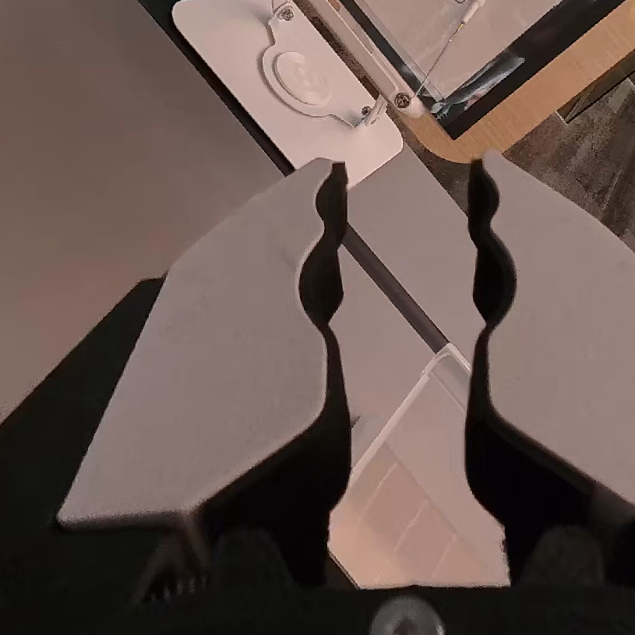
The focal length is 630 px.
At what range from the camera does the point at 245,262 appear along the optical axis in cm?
10.0

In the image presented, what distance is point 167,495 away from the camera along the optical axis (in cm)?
7.3

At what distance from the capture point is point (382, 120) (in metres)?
0.639

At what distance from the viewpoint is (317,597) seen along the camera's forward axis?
0.194 feet

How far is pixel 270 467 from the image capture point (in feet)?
0.241

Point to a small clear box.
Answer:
[413, 466]

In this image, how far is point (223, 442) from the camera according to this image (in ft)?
0.252
